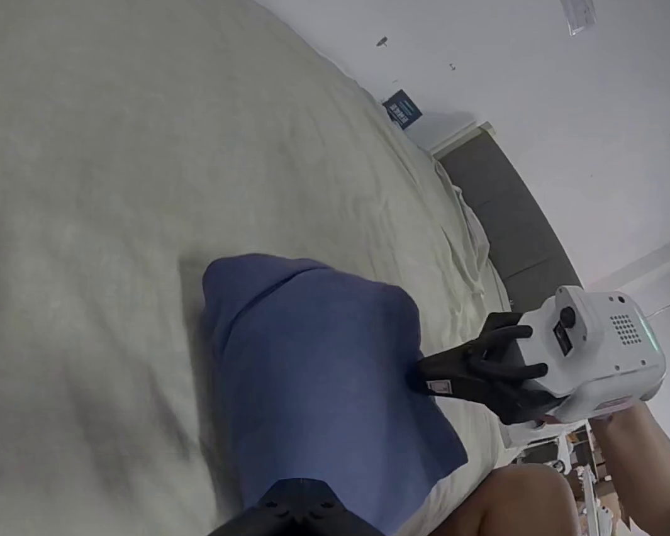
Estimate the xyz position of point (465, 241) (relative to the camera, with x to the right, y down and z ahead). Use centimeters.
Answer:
(39.1, -8.9, 103.2)

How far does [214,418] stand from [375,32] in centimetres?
125.0

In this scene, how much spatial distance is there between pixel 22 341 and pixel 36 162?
3.90 inches

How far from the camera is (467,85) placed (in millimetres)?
1298

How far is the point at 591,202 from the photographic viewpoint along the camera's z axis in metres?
2.277

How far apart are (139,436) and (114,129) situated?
0.621 feet

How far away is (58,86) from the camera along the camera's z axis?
0.170m

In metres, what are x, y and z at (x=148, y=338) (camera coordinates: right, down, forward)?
(-0.089, 0.031, 0.152)

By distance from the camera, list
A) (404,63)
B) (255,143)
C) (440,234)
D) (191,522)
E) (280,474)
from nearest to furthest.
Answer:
(191,522), (280,474), (255,143), (440,234), (404,63)

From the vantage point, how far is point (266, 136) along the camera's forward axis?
358mm

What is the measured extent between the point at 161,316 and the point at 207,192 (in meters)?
0.109

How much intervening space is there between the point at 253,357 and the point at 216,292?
4.0 cm

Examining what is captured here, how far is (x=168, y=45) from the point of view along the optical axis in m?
0.299

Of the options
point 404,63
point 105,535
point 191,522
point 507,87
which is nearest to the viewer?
point 105,535

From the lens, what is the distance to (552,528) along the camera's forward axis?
1.193 feet

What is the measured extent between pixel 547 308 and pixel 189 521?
0.908ft

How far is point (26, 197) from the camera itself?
128 mm

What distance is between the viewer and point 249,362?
16.7cm

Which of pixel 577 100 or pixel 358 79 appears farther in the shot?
pixel 577 100

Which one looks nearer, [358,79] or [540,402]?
[540,402]

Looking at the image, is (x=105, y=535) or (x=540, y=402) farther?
(x=540, y=402)

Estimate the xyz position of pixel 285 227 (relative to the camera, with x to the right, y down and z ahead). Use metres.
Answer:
(-0.041, -0.035, 0.299)

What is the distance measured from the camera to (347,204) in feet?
1.437
